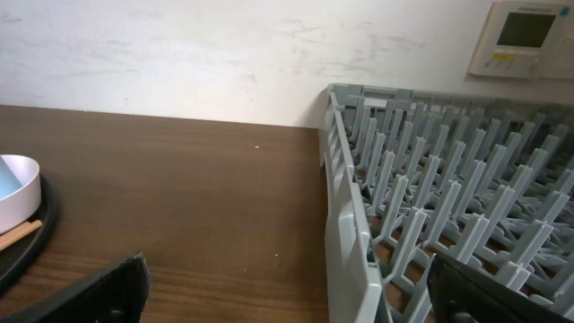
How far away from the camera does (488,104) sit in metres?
0.562

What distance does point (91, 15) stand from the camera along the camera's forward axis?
532 millimetres

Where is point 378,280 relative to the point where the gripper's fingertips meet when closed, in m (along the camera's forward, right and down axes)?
(0.081, 0.057, 0.038)

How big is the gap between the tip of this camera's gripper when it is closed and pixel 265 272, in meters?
0.224

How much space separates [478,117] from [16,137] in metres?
0.841

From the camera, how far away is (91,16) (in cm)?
53.3

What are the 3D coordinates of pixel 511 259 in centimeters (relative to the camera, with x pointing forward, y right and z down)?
(28.6, 22.6, 9.9)

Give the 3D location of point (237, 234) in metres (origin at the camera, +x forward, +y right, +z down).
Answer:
(0.345, -0.056, 0.088)

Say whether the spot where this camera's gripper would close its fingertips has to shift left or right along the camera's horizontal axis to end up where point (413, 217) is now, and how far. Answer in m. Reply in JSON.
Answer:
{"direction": "right", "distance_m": 0.113}

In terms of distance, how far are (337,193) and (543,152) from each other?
321 mm

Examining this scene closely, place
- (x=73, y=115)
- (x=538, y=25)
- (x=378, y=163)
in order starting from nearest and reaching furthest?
(x=378, y=163) < (x=538, y=25) < (x=73, y=115)

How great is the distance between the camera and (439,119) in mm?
571

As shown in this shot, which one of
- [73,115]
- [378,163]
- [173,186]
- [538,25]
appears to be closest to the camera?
[173,186]

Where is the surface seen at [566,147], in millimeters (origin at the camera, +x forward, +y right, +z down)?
(534, 522, -24)

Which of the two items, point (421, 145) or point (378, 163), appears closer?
point (421, 145)

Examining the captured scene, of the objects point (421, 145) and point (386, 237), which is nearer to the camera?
point (386, 237)

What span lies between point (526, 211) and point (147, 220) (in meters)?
0.517

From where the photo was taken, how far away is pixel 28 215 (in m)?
0.316

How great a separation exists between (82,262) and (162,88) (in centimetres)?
39.5

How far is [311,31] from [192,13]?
0.723 ft

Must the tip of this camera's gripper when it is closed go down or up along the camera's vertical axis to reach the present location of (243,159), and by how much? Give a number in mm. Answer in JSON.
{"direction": "up", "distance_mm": 37}

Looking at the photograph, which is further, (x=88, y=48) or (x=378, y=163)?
(x=88, y=48)

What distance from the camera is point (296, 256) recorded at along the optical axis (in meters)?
0.323

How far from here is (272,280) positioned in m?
0.294

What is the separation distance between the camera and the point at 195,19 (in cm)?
53.1

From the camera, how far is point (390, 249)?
33.2 centimetres

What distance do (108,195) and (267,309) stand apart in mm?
269
